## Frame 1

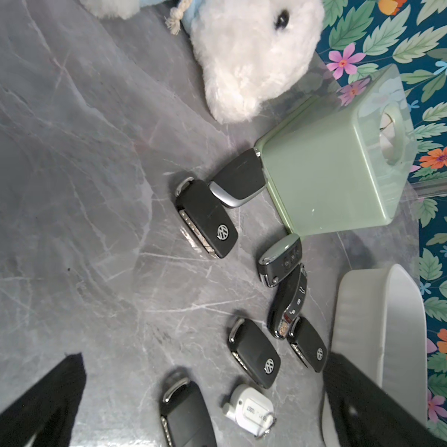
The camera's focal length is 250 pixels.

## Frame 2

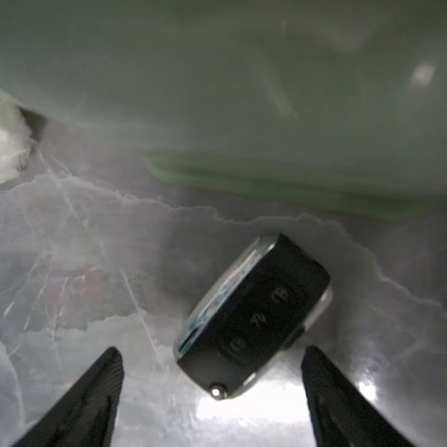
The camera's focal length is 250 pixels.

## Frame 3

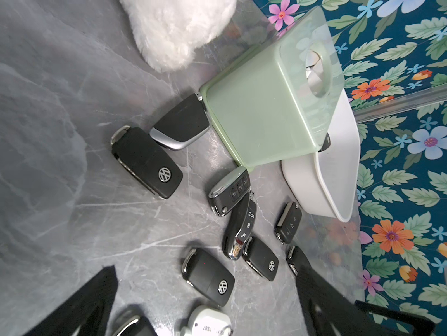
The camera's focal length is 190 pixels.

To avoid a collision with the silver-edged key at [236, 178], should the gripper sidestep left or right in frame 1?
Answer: left
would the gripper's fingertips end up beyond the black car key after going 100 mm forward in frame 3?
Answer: yes
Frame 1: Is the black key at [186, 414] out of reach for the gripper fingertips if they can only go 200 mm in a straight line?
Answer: no
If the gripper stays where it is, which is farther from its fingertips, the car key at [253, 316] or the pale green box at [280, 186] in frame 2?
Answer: the pale green box
